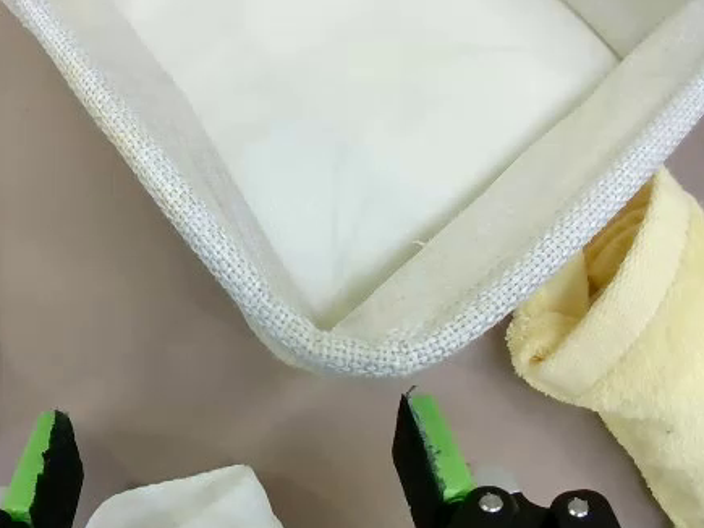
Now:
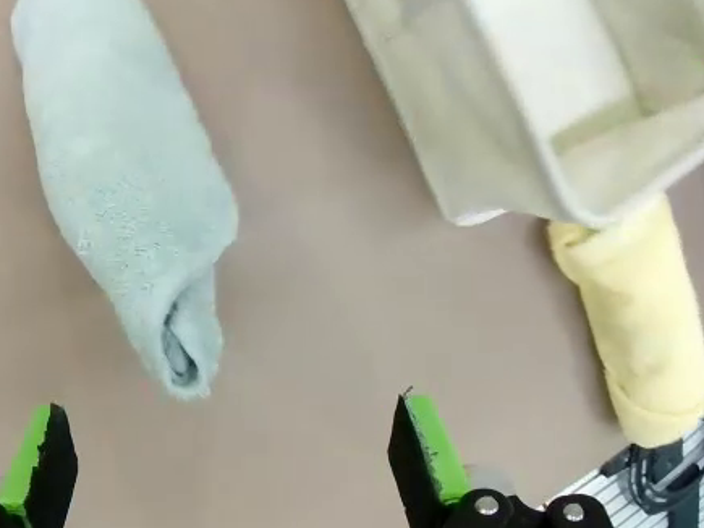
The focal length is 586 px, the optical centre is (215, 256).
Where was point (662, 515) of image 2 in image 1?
out of view
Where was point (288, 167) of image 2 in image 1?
[59, 336]
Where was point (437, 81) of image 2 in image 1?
hidden
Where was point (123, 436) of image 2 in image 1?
out of view
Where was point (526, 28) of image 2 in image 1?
[394, 23]
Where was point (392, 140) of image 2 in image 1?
[200, 262]
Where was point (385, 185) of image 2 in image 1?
[203, 333]
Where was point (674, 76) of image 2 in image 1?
[656, 0]
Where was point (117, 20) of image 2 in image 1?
out of view
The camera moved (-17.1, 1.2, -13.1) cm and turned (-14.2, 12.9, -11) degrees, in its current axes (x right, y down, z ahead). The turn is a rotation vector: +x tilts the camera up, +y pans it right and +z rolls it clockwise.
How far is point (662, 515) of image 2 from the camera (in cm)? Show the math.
Match in image 1: out of view, so can't triangulate
Depth ≈ 61.4 cm
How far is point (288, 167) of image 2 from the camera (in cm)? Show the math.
Match in image 1: (59, 336)
Lens distortion: small
Corrected for the turn = (59, 336) rotated by (14.2, -12.9, 11) degrees = (-94, 143)
Disparity in x = -94 - 288 = -382 px
Pixels from centre = -94 - 215 = -309 px
Depth = (focal length · move right - pixels from centre · move ahead) / disparity = (586 · (-17.1) - (-309) · (-13.1)) / (-382) = (-10020.6 - 4047.9) / (-382) = -14068.5 / (-382) = 36.8 cm
